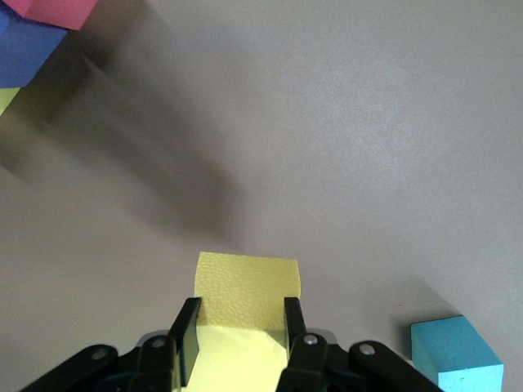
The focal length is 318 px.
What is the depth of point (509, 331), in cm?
34.9
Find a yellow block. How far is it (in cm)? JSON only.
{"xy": [247, 298], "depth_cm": 15.8}
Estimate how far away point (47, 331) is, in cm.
35.0
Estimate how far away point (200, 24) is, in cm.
23.5
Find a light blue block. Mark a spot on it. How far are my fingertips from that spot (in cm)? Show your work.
Where the fingertips would meet: pixel (242, 312), depth ≈ 16.4 cm
Light blue block: pixel (455, 354), depth ≈ 30.3 cm
Forward = object depth - fingertip depth = 30.3 - 16.4 = 13.9 cm
Right of the fingertips ≈ 19.7 cm
Down from the fingertips ≈ 9.2 cm
Distance = √(forward² + right² + down²) = √(13.9² + 19.7² + 9.2²) = 25.8 cm
